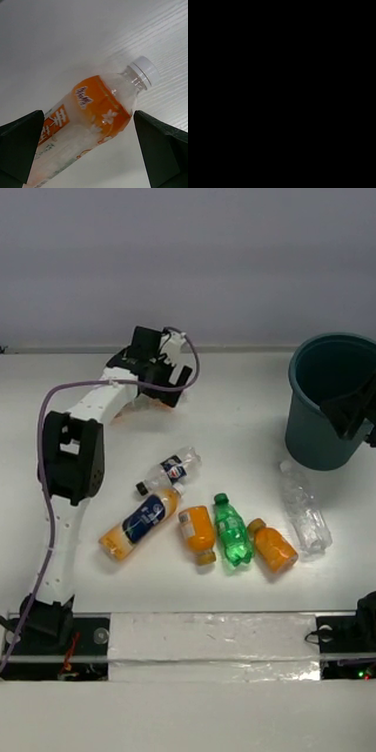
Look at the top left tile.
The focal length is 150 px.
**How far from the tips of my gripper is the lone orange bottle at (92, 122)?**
29 mm

